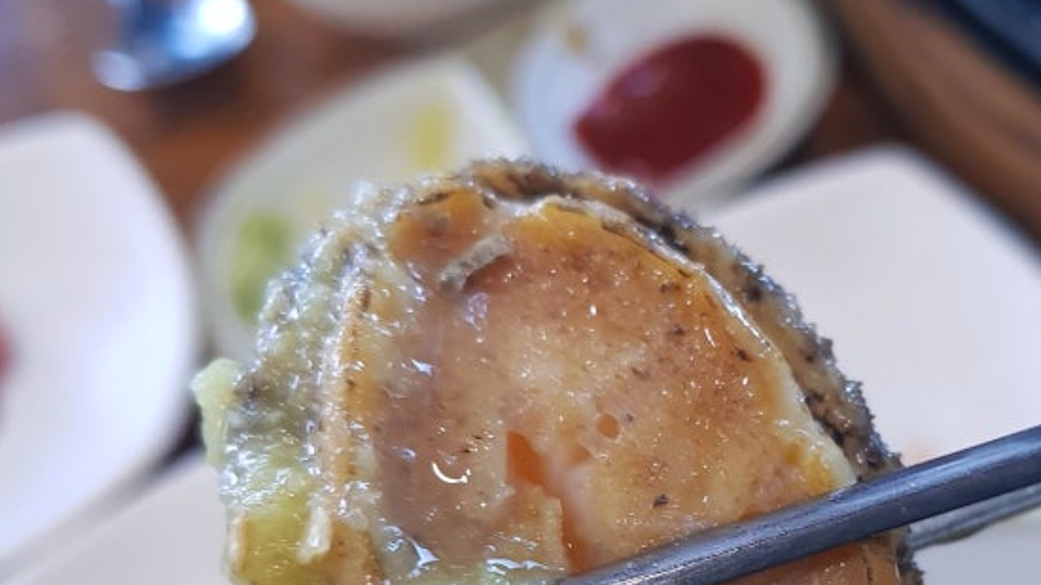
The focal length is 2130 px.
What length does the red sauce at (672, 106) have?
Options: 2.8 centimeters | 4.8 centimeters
4.8 centimeters

